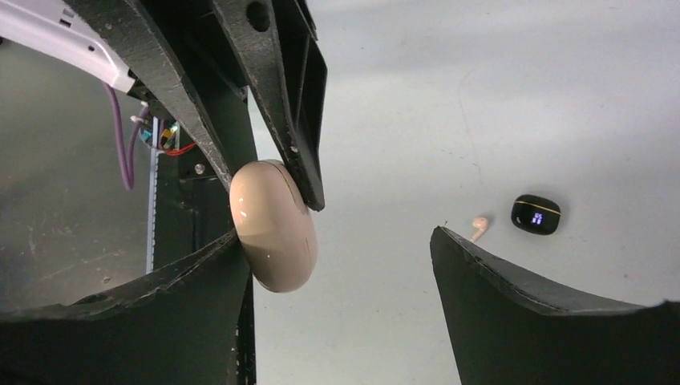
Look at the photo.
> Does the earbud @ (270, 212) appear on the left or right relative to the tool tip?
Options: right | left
left
